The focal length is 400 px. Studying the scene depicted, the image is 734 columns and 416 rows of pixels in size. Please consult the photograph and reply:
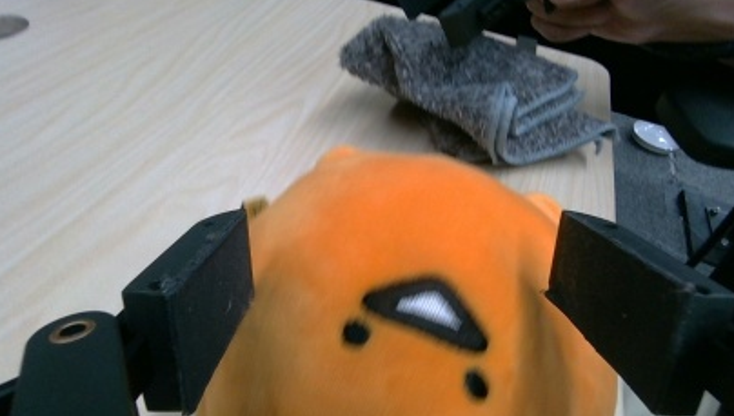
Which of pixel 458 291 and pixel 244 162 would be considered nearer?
pixel 458 291

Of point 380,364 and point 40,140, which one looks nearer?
point 380,364

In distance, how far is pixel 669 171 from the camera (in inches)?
53.74

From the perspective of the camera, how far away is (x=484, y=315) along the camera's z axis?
3.66 inches

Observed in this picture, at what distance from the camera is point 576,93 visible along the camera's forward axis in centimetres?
28.4

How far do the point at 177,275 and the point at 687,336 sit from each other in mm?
85

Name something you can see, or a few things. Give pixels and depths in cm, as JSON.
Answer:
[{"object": "towel", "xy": [489, 77], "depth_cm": 25.8}]

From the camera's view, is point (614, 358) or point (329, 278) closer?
point (614, 358)

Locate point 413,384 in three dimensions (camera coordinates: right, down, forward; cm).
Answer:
(1.2, 4.5, 10.0)

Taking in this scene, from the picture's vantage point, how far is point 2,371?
16.4cm

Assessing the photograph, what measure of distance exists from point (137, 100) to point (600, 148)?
0.35 metres

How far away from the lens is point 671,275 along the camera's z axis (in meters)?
0.07

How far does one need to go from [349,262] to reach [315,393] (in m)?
0.04

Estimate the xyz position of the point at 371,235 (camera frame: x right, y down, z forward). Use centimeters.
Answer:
(0.1, 0.8, 12.2)

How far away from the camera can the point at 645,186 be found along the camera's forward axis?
130.8cm

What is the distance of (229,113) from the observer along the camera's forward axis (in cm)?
28.8

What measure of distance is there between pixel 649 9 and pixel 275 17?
12.58 inches

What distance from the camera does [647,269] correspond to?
7.0cm
